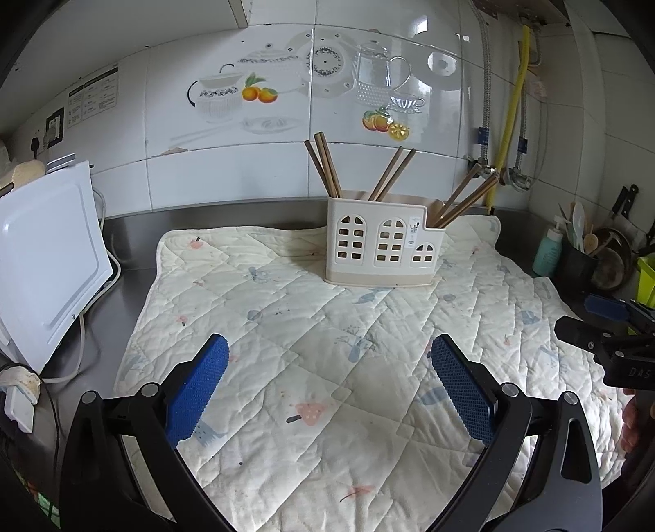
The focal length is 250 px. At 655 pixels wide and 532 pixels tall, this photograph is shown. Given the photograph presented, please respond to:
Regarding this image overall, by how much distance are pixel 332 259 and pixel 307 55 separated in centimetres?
37.6

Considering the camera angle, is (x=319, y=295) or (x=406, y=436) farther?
(x=319, y=295)

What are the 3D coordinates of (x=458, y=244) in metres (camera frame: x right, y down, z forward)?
(0.302, -0.049, 0.542)

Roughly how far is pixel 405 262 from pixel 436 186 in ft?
0.770

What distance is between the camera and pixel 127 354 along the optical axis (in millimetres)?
235

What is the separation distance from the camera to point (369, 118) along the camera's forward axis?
0.419m

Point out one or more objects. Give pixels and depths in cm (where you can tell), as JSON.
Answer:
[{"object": "cream utensil holder", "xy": [380, 241], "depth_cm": 37.7}, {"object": "white appliance", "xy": [45, 253]}, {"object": "quilted mat", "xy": [328, 348], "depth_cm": 28.7}, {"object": "steel counter", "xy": [126, 228], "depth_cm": 40.6}]

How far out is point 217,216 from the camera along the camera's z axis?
0.436m

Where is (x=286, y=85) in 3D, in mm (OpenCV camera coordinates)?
(-78, -320, 363)

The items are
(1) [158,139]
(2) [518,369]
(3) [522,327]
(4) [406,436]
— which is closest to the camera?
(4) [406,436]

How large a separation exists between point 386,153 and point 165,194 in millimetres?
447

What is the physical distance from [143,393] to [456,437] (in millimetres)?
250

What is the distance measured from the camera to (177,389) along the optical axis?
6.6 centimetres

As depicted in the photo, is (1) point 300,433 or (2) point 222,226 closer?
(1) point 300,433

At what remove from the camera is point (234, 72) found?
33.0 cm

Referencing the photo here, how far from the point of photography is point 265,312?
1.114 feet

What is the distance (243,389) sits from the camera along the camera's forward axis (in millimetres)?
225

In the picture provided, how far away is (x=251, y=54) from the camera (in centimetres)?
31.8
